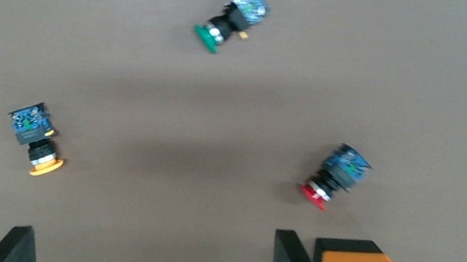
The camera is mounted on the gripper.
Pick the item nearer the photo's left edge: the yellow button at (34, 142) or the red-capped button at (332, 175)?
the yellow button

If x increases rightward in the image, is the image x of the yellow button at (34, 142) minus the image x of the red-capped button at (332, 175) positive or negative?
negative

